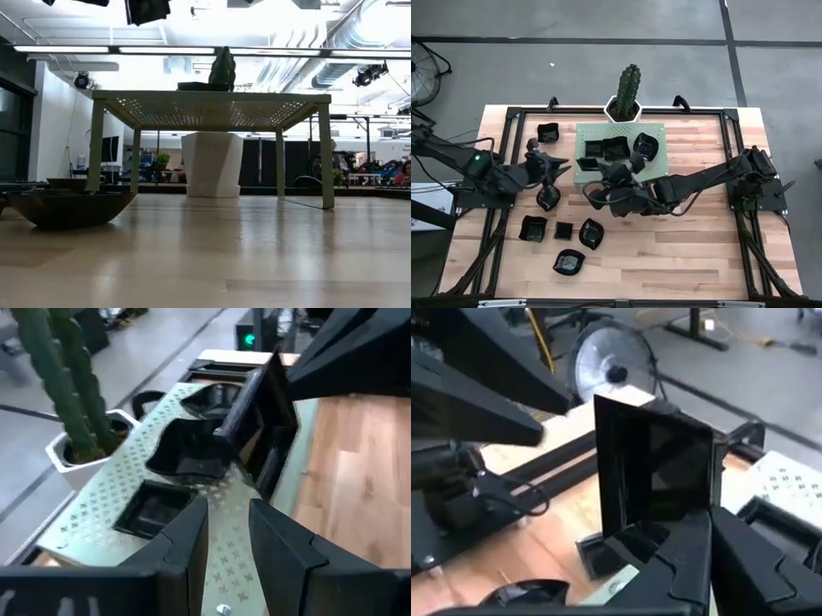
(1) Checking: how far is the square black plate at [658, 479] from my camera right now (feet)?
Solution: 0.4 ft.
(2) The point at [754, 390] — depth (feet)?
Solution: 8.1 ft.
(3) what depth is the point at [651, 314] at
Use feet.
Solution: 12.0 ft.
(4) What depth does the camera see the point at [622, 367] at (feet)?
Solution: 6.7 ft.
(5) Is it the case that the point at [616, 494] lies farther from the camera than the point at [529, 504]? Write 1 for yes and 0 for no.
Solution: 0
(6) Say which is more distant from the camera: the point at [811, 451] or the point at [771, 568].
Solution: The point at [811, 451].
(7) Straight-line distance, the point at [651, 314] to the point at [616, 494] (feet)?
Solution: 12.5 ft.
